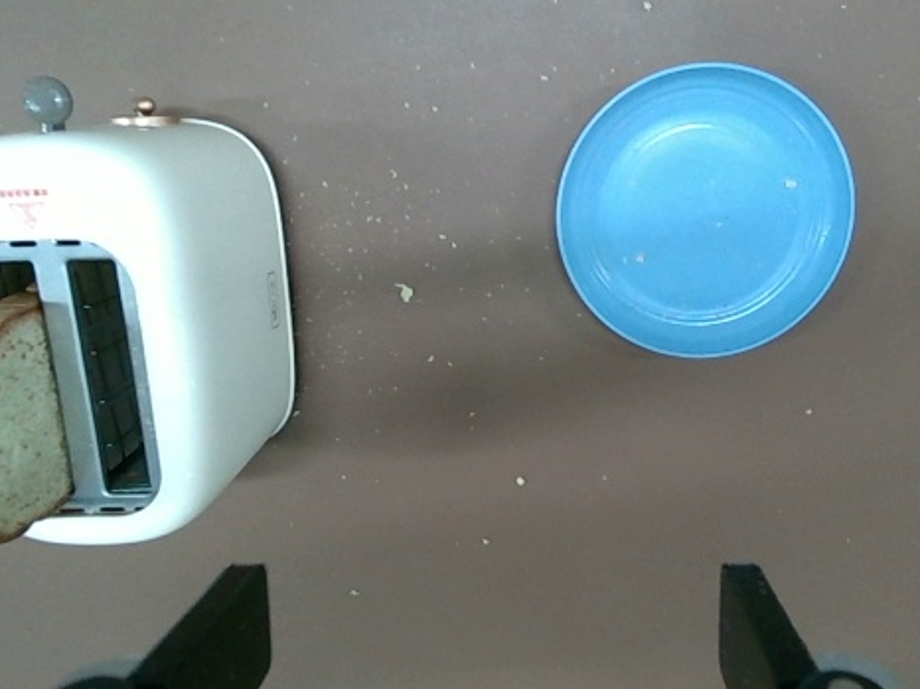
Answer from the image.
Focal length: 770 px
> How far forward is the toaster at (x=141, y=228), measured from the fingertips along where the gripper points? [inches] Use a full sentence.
The approach-axis offset between the TCP and the toaster at (x=141, y=228) is 8.5in.
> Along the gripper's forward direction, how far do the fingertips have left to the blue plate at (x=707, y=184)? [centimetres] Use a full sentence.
The approach depth from the fingertips to the blue plate at (x=707, y=184) is about 36.9cm.
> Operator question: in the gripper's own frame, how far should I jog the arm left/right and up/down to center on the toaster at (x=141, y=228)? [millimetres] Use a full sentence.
To center the toaster at (x=141, y=228) on the tool axis, the gripper moves 188mm to the left and 74mm up.
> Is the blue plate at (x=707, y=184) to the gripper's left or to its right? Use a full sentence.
For alignment with the blue plate at (x=707, y=184), the direction of travel is right.
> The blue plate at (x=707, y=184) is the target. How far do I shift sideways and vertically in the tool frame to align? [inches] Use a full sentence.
In the gripper's own frame, pointing the fingers straight at the blue plate at (x=707, y=184) calls for a shift of 4.7in to the right and 4.0in up.
